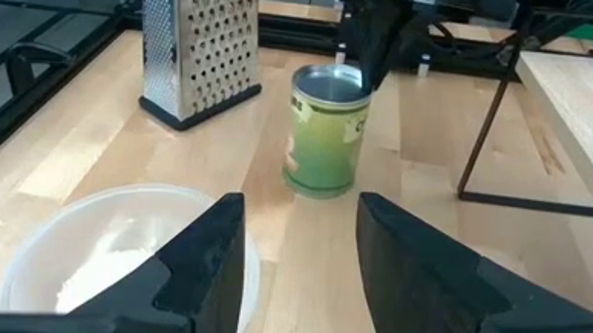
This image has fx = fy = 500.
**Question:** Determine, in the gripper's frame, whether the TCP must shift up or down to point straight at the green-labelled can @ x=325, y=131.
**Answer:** It's down in the gripper's frame.

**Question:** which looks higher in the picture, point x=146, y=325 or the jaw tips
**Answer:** The jaw tips are higher in the picture.

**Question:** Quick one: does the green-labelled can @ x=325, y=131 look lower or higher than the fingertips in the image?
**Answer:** The green-labelled can @ x=325, y=131 is higher in the image.

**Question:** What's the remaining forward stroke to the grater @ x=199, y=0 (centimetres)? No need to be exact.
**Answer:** The grater @ x=199, y=0: 38 cm.

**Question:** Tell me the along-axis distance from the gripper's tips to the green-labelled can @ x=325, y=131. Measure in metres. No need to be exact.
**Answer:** About 0.27 m.

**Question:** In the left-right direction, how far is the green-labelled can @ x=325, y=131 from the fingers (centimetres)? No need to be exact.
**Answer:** Probably 5 cm to the right.

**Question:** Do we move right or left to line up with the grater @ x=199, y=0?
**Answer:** Left.

